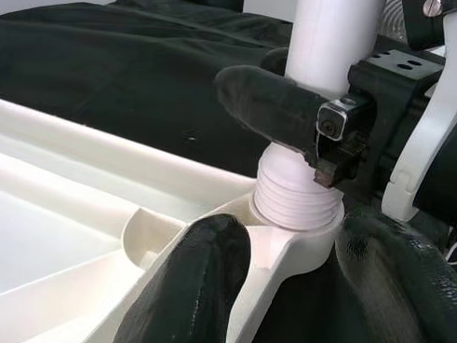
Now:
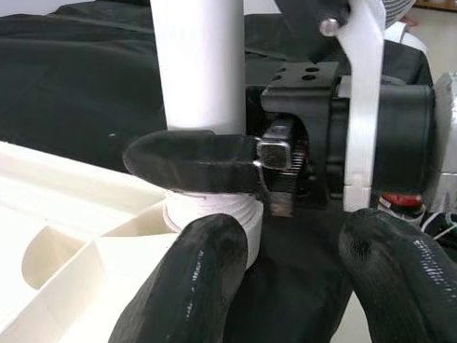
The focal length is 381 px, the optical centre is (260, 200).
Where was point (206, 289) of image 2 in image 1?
on the gripper
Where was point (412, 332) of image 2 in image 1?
on the gripper
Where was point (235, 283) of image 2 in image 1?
on the gripper
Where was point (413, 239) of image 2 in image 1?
on the gripper
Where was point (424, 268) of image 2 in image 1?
on the gripper
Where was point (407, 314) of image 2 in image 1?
on the gripper
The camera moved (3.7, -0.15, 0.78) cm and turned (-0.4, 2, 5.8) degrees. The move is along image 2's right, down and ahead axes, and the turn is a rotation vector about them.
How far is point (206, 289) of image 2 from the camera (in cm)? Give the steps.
Same point in image 1: it moves with the camera, so can't triangulate
Estimated depth ≈ 6.5 cm
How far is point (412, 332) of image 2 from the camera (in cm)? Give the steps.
Same point in image 1: it moves with the camera, so can't triangulate
Estimated depth ≈ 6.2 cm
